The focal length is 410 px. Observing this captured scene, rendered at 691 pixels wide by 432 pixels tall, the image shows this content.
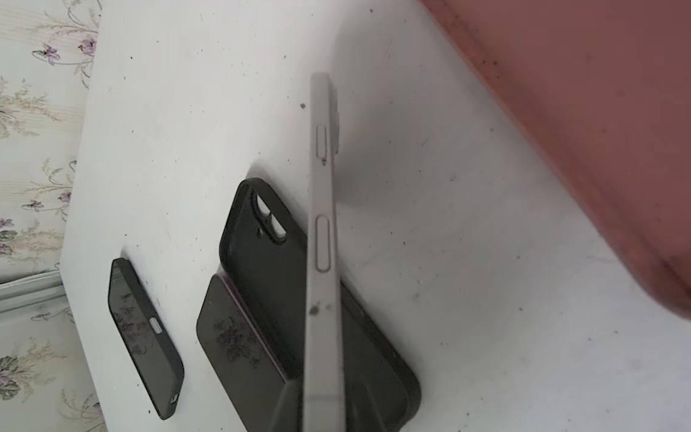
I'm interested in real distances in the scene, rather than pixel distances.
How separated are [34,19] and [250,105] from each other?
335 mm

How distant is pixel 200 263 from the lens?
12.80 inches

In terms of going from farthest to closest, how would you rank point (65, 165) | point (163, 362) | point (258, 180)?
point (65, 165) > point (163, 362) > point (258, 180)

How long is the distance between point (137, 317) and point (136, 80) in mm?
216

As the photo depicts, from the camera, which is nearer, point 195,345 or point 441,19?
point 441,19

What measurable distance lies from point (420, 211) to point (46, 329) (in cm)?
72.4

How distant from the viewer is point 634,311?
0.134 meters

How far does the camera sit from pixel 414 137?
0.174m

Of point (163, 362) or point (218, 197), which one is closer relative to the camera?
point (218, 197)

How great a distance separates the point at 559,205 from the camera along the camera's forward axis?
5.58 inches

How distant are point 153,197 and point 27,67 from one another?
0.774 ft

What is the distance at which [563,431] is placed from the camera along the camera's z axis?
6.14 inches

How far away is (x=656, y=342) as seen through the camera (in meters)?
0.132

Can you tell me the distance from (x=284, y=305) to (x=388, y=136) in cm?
12.1

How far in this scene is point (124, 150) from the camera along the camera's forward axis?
403 mm

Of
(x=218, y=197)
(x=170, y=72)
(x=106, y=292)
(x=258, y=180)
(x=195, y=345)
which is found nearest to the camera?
(x=258, y=180)

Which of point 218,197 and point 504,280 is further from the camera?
point 218,197

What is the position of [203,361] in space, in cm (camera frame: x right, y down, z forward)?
(-11.8, 11.0, 34.5)

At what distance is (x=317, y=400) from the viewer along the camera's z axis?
81 millimetres

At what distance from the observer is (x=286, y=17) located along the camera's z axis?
0.216 meters

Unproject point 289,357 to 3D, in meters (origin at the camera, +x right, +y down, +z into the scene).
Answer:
(-0.035, 0.078, 0.251)

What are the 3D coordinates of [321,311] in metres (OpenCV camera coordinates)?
(-0.006, 0.019, 0.092)

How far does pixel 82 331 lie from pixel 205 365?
37.9 centimetres
